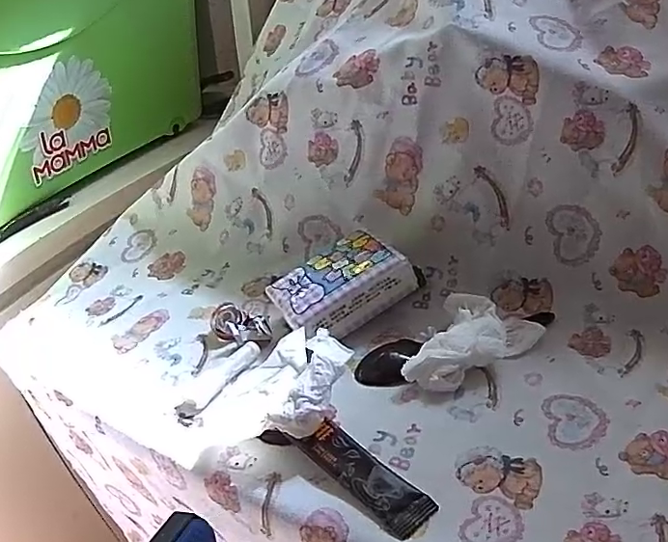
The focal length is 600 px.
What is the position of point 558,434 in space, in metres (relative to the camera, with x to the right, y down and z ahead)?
(0.103, 0.076, 0.254)

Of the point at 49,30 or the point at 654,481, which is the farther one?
the point at 49,30

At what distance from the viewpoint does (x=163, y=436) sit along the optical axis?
29.5 centimetres

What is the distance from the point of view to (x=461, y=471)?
24.6 cm

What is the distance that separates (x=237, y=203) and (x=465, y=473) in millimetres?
272

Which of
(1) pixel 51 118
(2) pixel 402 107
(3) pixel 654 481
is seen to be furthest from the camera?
(1) pixel 51 118

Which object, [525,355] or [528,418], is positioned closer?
[528,418]

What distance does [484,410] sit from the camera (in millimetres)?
277

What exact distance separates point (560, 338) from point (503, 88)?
0.483 feet

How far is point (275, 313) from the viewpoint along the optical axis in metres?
0.376

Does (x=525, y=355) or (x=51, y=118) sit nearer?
(x=525, y=355)

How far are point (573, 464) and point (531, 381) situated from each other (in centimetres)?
5.9

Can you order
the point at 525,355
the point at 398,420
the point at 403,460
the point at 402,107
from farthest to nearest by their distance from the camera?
the point at 402,107 → the point at 525,355 → the point at 398,420 → the point at 403,460

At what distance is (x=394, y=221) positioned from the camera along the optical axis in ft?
1.250

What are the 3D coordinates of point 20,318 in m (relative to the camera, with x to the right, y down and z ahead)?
(-0.258, 0.030, 0.434)

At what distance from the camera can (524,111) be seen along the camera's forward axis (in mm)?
317

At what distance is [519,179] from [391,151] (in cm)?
8.2

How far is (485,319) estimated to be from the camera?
30.4 centimetres

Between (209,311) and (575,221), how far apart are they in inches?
9.44

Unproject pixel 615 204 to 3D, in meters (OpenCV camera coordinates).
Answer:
(0.155, -0.040, 0.305)

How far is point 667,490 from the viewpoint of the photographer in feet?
0.689

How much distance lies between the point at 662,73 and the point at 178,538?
33.6cm

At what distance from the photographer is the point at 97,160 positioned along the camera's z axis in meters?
0.609
